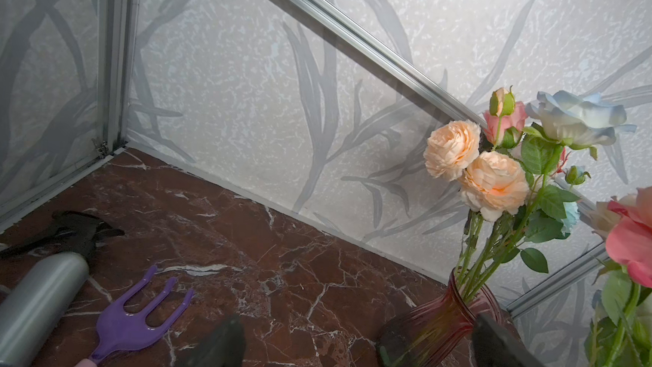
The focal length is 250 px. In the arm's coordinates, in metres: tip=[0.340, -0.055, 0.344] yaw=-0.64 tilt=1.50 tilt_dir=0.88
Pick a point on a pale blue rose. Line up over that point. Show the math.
Pale blue rose: pixel (578, 119)
Going straight down, the gripper lands: below the picture
Offset right in the picture ≈ 0.183 m
Offset up in the picture ≈ 0.193 m
Picture right, in the arm's axes = (cos(yaw), sin(yaw)) = (cos(-0.64), sin(-0.64)) = (0.802, -0.597)
Picture up, in the arm's axes = (-sin(yaw), cos(yaw)) = (0.597, 0.802)
Move = offset right * picture right + offset up * picture up = 0.183 * (0.802, -0.597) + 0.193 * (0.597, 0.802) = (0.262, 0.046) m
Goal = tip + move = (0.340, -0.055) + (0.262, 0.046) = (0.602, -0.009) m
Distance to move = sqrt(0.262^2 + 0.046^2) = 0.266 m
Lined up already (within 0.02 m)? 0.266 >= 0.02, so no
